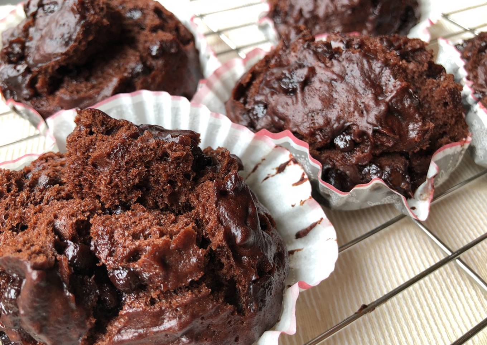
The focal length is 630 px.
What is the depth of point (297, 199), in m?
0.183
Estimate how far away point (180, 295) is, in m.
0.148
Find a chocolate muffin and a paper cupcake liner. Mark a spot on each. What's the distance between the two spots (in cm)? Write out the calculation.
Chocolate muffin: pixel (356, 106), depth ≈ 18.1 cm
Paper cupcake liner: pixel (312, 166), depth ≈ 18.6 cm
Offset in the image plane ≈ 2.1 cm
Depth offset = 18.6 - 18.1 = 0.5 cm
Straight-line distance = √(offset in the image plane² + depth offset²) = √(2.1² + 0.5²) = 2.2 cm
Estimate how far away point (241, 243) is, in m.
0.154
